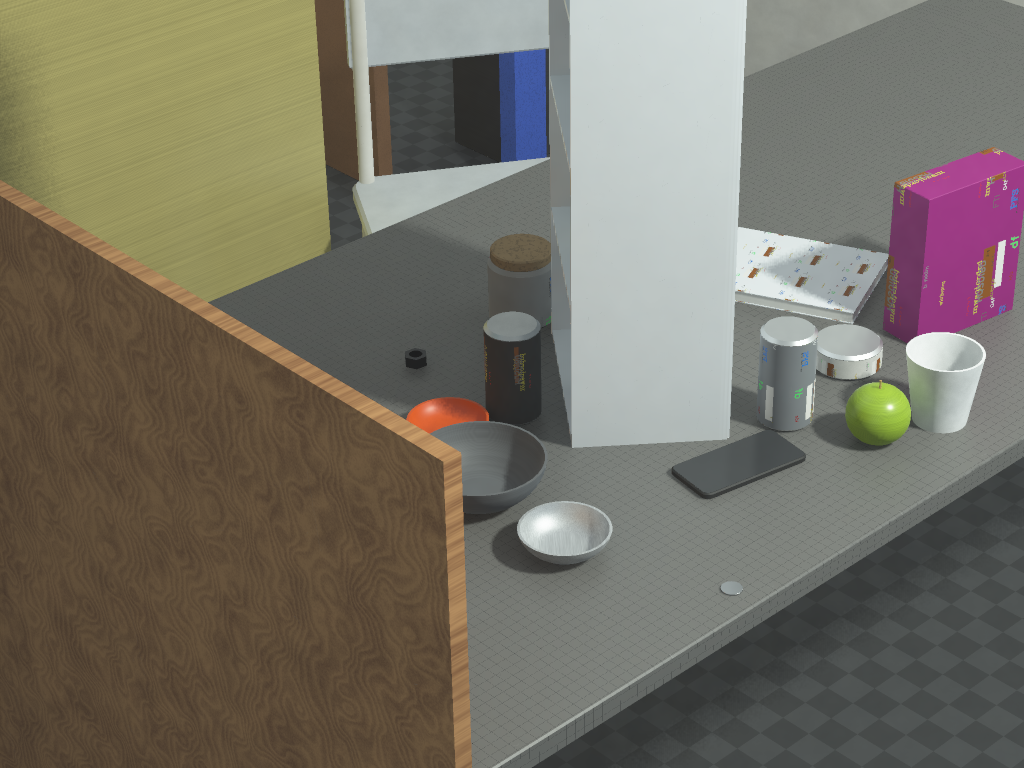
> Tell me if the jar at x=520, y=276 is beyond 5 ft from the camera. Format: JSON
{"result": true}
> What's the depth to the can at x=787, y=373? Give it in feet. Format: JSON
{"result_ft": 8.3}
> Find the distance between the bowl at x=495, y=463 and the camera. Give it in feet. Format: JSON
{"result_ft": 8.2}
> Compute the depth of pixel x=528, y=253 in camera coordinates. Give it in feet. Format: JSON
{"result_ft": 9.0}
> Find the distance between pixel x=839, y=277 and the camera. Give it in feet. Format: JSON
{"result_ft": 9.4}
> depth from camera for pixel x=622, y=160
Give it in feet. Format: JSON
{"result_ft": 7.8}
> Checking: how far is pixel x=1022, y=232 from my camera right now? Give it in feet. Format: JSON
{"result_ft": 9.8}
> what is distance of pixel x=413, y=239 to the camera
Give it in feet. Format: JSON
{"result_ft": 9.9}
